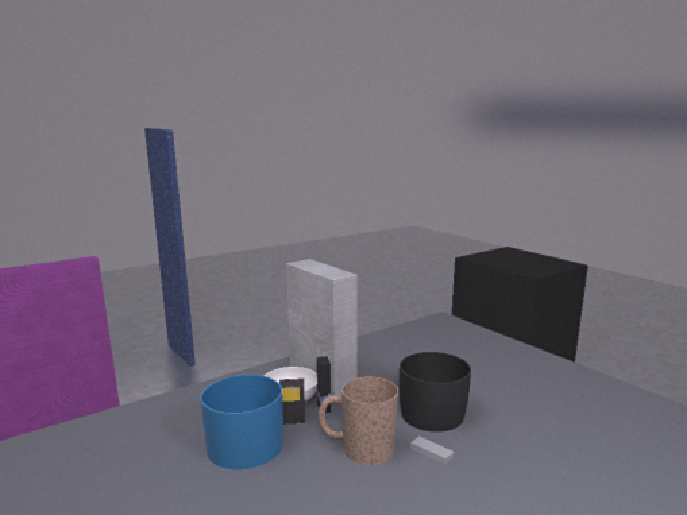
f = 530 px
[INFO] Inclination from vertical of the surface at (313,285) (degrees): 0 degrees
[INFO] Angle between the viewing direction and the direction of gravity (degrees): 76 degrees
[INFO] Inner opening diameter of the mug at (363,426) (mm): 77 mm
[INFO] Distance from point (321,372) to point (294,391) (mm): 54 mm
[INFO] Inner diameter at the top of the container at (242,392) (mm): 110 mm
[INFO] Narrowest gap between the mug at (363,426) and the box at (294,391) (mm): 70 mm
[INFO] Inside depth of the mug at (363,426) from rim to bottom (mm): 97 mm
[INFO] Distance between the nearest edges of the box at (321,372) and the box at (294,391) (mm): 25 mm
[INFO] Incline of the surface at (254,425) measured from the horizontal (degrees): 89 degrees
